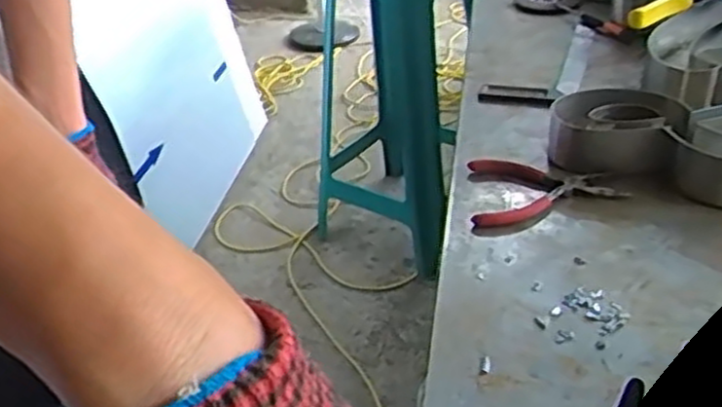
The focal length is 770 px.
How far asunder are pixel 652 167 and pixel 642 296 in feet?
0.587

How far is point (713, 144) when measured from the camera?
763 mm

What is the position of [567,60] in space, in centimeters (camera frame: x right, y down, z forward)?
(27.7, -19.1, 103.6)

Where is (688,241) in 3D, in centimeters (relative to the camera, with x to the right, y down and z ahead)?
(29.2, 3.4, 68.9)

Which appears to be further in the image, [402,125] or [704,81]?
[402,125]

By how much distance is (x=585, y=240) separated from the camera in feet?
2.270

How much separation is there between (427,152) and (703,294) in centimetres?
127.4

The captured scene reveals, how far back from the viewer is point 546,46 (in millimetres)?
1088

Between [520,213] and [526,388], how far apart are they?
217 millimetres

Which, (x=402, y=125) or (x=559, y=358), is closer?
(x=559, y=358)

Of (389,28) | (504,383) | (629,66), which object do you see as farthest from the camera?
(389,28)

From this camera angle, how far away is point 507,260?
0.676 metres

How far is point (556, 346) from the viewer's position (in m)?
0.588

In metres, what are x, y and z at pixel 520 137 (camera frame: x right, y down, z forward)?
(0.177, -0.073, 0.859)

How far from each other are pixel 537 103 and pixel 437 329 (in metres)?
0.400

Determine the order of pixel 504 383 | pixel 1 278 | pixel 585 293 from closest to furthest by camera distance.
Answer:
1. pixel 1 278
2. pixel 504 383
3. pixel 585 293

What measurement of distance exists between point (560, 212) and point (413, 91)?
1.065 meters

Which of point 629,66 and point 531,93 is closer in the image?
point 531,93

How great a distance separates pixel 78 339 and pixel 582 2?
3.767 feet

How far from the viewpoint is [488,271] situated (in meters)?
0.665

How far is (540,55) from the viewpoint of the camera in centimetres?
107.0

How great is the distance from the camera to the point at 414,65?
1708 mm

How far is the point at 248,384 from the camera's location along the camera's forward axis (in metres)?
0.172
